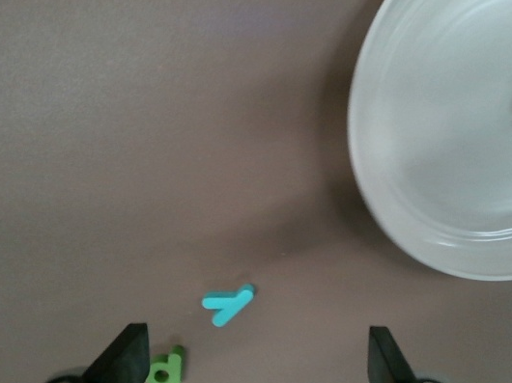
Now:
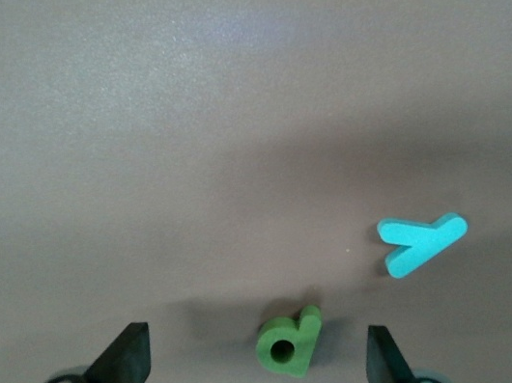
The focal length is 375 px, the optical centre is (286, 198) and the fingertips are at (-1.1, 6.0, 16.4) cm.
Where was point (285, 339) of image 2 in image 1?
[161, 369]
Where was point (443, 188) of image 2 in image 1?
[237, 272]
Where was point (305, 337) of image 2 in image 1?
[173, 366]
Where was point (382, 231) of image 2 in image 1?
[203, 303]
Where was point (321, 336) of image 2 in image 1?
[186, 362]
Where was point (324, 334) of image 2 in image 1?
[187, 360]
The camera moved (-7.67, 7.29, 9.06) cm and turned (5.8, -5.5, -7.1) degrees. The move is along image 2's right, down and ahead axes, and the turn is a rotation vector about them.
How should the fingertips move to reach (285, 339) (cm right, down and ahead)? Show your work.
Same point in image 1: (161, 369)
Lens distortion: small
Without the rotation = (161, 369) rotated by (-5.8, 5.5, 7.1) degrees = (172, 396)
Disparity in x = 172 - 285 = -113 px
Pixels from centre = 172 - 286 = -114 px
Depth = (focal length * move right - pixels from centre * move ahead) / disparity = (375 * (-7.67) - (-114) * 9.06) / (-113) = (-2876.25 - (-1032.84)) / (-113) = -1843.41 / (-113) = 16.3 cm
Right of the camera = (x - centre x) * depth / focal length = (285 - 286) * 16.3 / 375 = 0.0 cm
Down from the camera = (y - centre y) * depth / focal length = (339 - 198) * 16.3 / 375 = 6.1 cm
From the fingertips = (right, down, depth) - fingertips = (0.0, 6.1, 16.3) - (-1.1, 6.0, 16.4) = (1.1, 0.1, -0.1) cm
Between the fingers? yes
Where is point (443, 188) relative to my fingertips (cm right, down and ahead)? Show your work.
Same point in image 1: (237, 272)
Lens distortion: small
Without the rotation = (237, 272) rotated by (-5.8, 5.5, 7.1) degrees = (261, 307)
Disparity in x = 261 - 443 = -182 px
Pixels from centre = 261 - 286 = -25 px
Depth = (focal length * move right - pixels from centre * move ahead) / disparity = (375 * (-7.67) - (-25) * 9.06) / (-182) = (-2876.25 - (-226.5)) / (-182) = -2649.75 / (-182) = 14.6 cm
Right of the camera = (x - centre x) * depth / focal length = (443 - 286) * 14.6 / 375 = 6.1 cm
Down from the camera = (y - centre y) * depth / focal length = (188 - 198) * 14.6 / 375 = -0.4 cm
From the fingertips = (right, down, depth) - fingertips = (6.1, -0.4, 14.6) - (-1.1, 6.0, 16.4) = (7.2, -6.4, -1.8) cm
Between the fingers? no
